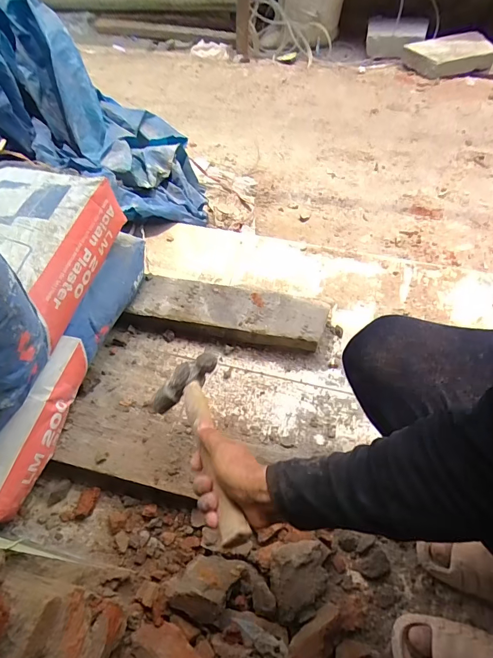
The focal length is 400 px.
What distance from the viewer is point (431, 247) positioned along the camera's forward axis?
4.100 feet

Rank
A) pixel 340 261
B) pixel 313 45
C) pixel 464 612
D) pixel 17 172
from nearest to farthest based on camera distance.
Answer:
pixel 464 612, pixel 17 172, pixel 340 261, pixel 313 45

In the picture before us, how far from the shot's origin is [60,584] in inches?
18.91

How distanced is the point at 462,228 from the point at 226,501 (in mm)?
1246

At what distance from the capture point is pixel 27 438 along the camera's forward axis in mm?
642

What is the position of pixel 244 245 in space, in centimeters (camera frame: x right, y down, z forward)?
(-0.5, -22.1, 105.9)

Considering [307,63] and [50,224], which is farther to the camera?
[307,63]

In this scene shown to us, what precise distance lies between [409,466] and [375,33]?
2397 millimetres

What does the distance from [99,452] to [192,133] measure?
50.73 inches

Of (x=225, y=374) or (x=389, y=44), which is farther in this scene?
(x=389, y=44)

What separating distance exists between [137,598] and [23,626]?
256 millimetres

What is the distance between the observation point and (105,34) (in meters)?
2.066

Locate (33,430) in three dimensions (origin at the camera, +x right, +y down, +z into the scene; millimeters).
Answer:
(-348, 166, 651)

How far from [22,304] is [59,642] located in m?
0.383

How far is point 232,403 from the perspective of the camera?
2.647ft

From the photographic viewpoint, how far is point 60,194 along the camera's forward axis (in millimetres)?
673

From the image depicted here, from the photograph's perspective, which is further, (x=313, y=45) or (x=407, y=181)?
(x=313, y=45)

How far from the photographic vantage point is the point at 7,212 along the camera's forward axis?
0.655 meters

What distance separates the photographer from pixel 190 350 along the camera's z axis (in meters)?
0.883

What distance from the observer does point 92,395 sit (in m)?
0.820

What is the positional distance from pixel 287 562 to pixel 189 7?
7.513 ft

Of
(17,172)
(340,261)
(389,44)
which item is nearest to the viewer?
(17,172)

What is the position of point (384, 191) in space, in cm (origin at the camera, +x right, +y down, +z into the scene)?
(49.3, -49.0, 142.6)
